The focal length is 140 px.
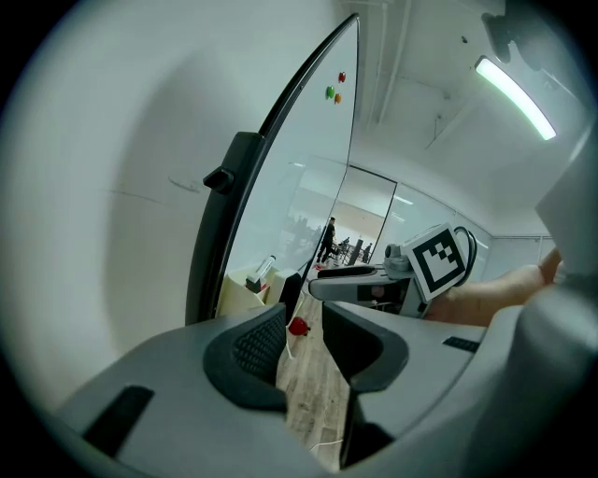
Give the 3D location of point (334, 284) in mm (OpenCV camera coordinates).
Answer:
(41, 56, 155)

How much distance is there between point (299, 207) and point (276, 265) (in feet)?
0.542

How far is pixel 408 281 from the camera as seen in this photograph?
4.76 inches

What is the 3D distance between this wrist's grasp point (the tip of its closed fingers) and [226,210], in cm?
11.3

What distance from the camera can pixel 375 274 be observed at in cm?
15.5

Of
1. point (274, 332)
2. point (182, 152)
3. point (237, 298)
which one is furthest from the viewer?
point (182, 152)

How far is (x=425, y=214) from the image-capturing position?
5.990ft

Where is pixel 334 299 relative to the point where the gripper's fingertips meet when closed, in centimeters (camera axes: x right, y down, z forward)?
(3.4, 2.2, 4.5)

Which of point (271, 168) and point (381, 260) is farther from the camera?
point (381, 260)

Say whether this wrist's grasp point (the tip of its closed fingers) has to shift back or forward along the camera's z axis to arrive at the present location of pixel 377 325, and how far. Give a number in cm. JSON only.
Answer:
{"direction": "back", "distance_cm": 5.2}

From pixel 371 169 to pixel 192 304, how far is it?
263.2cm

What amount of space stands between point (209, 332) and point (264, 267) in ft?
0.692

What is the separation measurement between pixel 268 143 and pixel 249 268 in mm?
191

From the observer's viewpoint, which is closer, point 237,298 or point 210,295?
point 210,295

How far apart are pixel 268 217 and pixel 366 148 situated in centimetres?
268.5

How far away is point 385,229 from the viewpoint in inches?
80.64

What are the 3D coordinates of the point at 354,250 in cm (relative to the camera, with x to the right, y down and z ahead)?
(143.3, 39.0, 350.2)

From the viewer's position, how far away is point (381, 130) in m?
1.977

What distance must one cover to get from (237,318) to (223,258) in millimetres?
93

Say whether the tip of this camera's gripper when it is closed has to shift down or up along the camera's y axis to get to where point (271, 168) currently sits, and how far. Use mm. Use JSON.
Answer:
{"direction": "up", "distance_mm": 146}

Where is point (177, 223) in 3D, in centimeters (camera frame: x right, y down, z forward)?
(-42.1, -4.2, 40.2)

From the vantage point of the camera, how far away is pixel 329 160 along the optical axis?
0.468 meters

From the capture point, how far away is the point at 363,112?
6.077 ft

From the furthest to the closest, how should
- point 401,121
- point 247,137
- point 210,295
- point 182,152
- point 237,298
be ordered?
1. point 401,121
2. point 182,152
3. point 237,298
4. point 210,295
5. point 247,137

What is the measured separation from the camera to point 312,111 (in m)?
0.207

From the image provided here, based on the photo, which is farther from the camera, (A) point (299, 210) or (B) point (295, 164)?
(A) point (299, 210)

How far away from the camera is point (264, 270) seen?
0.837 feet
